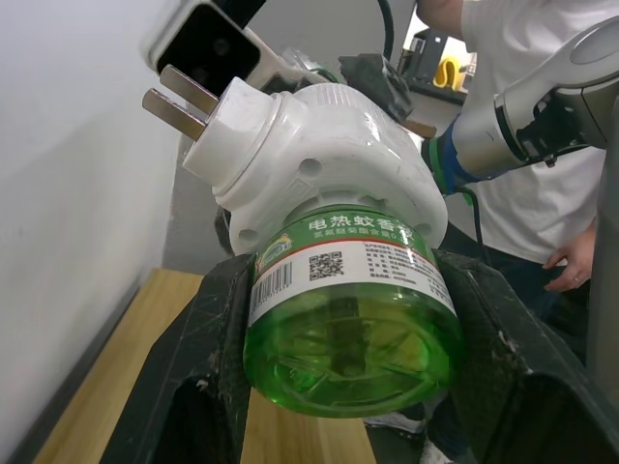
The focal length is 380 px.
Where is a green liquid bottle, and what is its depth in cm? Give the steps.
Location: (355, 335)
Opposite edges: (250, 300), (458, 326)
Size in pixels = √((458 - 250)² + (326 - 300)²) = 210 px
Real size ≈ 4.0 cm
Depth = focal length · real size / size in pixels = 380 · 4.0 / 210 = 7.2 cm
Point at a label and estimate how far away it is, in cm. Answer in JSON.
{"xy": [334, 246], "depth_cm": 7.3}
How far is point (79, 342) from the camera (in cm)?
39.9
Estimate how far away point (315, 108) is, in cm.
10.1
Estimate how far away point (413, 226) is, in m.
0.106
